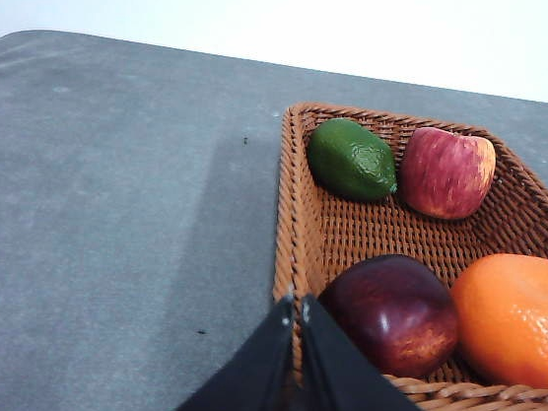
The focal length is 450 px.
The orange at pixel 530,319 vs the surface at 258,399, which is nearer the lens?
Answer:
The surface at 258,399.
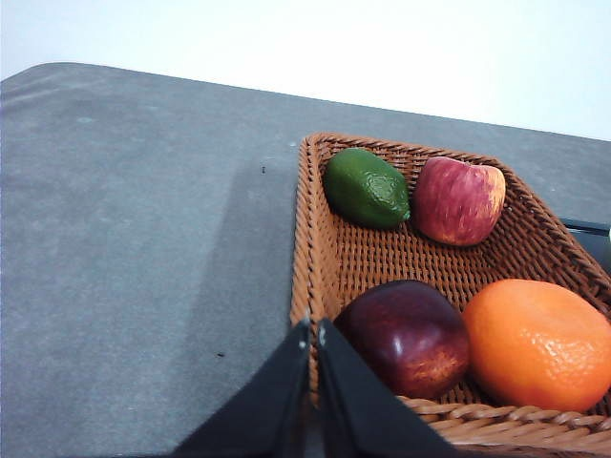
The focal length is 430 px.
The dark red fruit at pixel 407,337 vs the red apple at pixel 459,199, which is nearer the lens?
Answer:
The dark red fruit.
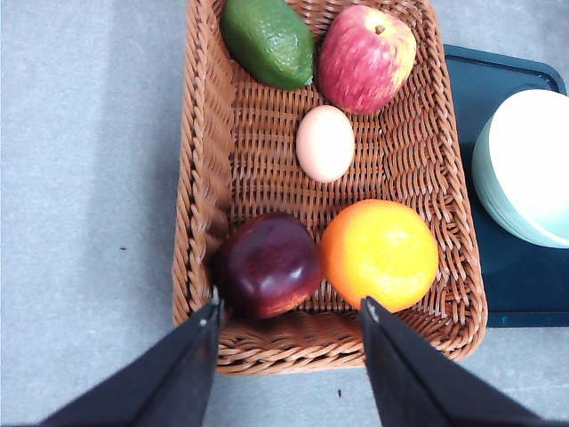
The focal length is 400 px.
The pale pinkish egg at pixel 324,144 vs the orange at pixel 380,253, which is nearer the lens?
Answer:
The orange.
